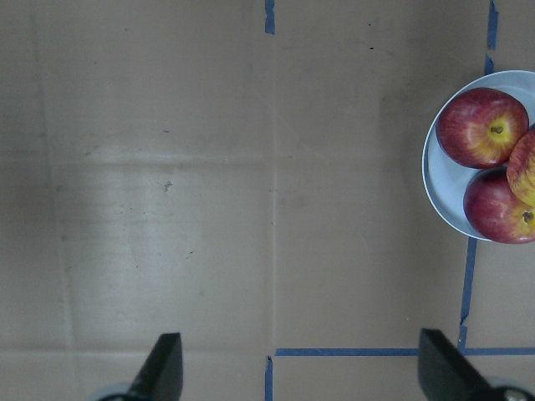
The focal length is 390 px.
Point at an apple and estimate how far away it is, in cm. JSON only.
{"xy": [483, 121], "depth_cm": 35.3}
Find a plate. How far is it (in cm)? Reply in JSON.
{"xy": [446, 179], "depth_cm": 42.6}
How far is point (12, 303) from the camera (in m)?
0.46
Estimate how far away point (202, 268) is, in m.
0.46
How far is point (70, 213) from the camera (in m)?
0.44
